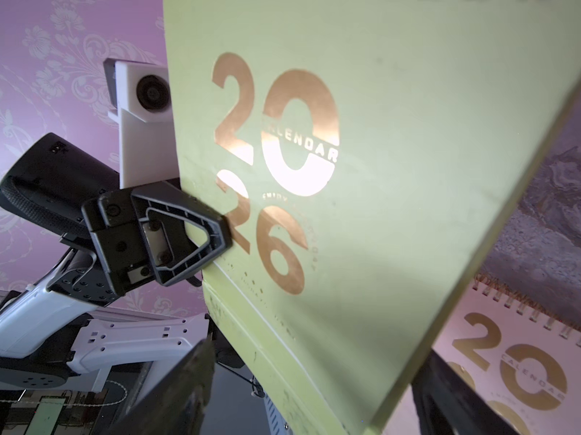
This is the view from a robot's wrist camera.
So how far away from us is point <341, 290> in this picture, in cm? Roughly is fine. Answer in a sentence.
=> The z-distance from the camera to point <341, 290> is 8 cm.
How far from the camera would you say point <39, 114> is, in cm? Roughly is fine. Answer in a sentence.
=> The distance from the camera to point <39, 114> is 53 cm.
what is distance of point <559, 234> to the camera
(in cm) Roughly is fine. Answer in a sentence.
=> The range from the camera to point <559, 234> is 20 cm.
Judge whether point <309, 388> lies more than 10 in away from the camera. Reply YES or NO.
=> NO
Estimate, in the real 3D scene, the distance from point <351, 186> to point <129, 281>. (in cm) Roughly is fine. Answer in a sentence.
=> From point <351, 186> to point <129, 281> it is 18 cm.
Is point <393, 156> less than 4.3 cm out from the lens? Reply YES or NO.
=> NO
